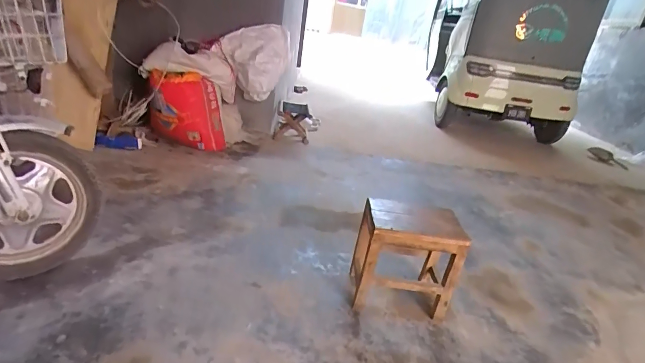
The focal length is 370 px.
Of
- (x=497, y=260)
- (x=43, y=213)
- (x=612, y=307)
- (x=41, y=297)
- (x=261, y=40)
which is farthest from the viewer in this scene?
(x=261, y=40)

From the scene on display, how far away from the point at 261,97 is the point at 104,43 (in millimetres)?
871

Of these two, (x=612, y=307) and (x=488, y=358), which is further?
(x=612, y=307)

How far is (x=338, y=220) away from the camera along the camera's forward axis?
158.9cm

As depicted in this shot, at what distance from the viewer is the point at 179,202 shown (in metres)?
1.532

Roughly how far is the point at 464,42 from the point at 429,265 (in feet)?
5.853

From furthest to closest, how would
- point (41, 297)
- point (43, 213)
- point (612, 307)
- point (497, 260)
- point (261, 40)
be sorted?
point (261, 40) > point (497, 260) > point (612, 307) > point (43, 213) > point (41, 297)

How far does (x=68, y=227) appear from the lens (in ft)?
3.559

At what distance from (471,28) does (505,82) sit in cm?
47.8

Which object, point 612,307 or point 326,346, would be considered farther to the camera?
point 612,307

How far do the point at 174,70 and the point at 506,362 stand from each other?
1.967 meters

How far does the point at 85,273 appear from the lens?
106.9 cm

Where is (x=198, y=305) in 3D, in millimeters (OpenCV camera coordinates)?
(-356, 356, 1058)

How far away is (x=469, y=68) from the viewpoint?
2439 millimetres

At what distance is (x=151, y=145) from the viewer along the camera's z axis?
2.027 metres

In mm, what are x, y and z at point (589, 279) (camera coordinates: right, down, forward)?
(928, 341, 1284)

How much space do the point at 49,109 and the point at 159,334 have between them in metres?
1.301

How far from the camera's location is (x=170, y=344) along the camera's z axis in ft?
2.976

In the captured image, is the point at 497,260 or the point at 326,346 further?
the point at 497,260

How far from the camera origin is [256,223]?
5.042ft

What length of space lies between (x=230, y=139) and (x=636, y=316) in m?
2.121

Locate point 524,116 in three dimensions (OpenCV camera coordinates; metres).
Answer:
(1.399, -0.448, 2.554)

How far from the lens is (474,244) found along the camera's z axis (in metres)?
1.467
